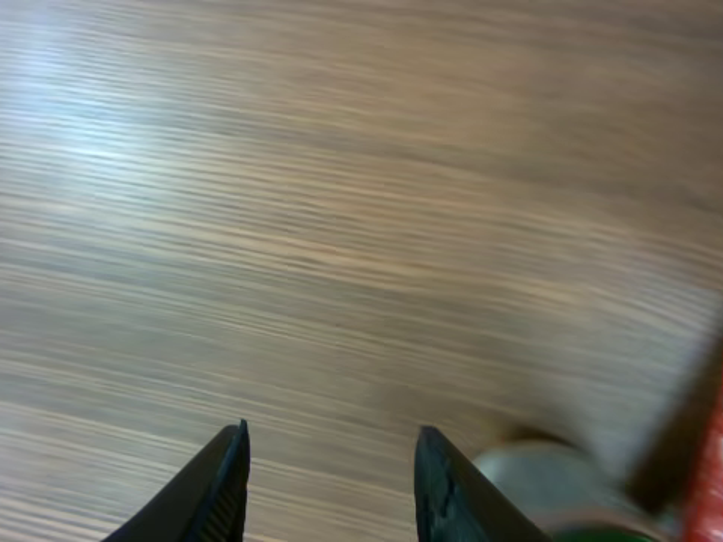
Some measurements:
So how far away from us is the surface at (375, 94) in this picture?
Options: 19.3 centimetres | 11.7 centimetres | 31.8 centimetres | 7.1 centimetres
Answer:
19.3 centimetres
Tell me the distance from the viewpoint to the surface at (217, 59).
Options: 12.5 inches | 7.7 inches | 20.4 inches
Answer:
7.7 inches
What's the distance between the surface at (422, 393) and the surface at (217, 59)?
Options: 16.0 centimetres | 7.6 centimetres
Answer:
16.0 centimetres
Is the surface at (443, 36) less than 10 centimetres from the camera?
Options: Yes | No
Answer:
No
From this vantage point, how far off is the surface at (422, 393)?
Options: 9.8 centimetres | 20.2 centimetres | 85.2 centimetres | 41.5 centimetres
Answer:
20.2 centimetres
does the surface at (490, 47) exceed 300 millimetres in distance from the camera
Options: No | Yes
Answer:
No
